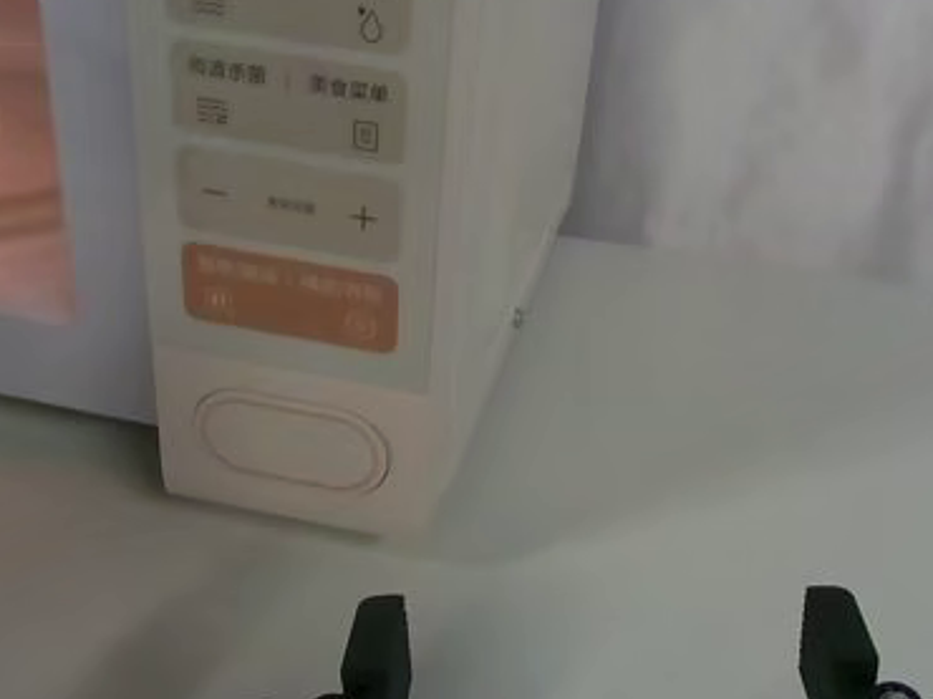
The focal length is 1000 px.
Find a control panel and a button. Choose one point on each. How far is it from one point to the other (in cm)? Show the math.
Control panel: at (296, 82), depth ≈ 23.2 cm
Button: at (288, 440), depth ≈ 27.9 cm
Gap across the image ≈ 9.2 cm
Depth gap = 27.9 - 23.2 = 4.7 cm
Total distance = √(gap across the image² + depth gap²) = √(9.2² + 4.7²) = 10.3 cm
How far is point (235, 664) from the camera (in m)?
0.260
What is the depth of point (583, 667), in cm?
27.5
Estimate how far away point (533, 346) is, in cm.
42.3
